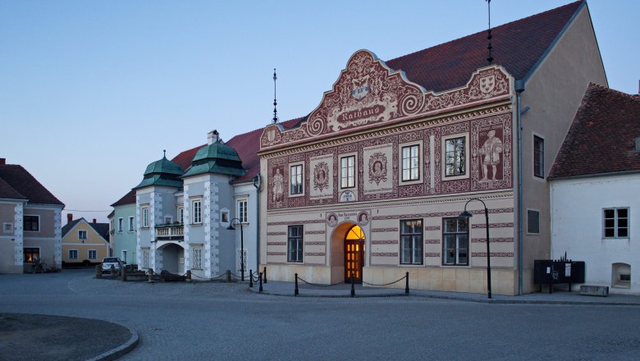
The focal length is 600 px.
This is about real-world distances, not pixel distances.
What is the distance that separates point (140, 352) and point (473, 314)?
8947 mm

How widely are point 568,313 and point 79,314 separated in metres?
13.6

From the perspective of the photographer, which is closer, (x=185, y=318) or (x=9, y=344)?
(x=9, y=344)

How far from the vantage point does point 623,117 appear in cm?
2400

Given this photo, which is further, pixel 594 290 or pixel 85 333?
pixel 594 290

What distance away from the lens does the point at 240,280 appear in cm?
3362

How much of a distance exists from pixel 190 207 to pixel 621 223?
2359cm

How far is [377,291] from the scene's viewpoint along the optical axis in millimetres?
23844

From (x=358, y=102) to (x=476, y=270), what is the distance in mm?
9725

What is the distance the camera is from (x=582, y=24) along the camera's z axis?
87.7 ft

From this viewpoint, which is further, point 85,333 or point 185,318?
point 185,318

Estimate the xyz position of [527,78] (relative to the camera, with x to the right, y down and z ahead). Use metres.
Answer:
(7.86, -3.88, 22.75)

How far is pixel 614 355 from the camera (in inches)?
400

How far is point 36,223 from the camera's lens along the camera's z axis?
52000 millimetres

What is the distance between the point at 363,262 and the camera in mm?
28938

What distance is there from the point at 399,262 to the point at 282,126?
10.9 meters

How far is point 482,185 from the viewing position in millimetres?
22906

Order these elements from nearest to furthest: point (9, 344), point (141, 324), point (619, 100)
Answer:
point (9, 344) < point (141, 324) < point (619, 100)

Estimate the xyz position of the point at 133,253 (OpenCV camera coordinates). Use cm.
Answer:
(-1474, 580, 4734)

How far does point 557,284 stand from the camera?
23328 millimetres

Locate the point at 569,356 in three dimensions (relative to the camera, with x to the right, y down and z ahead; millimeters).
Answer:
(4208, 2974, 10133)

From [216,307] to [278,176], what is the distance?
13.5 metres

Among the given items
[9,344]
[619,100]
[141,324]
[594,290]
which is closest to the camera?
[9,344]
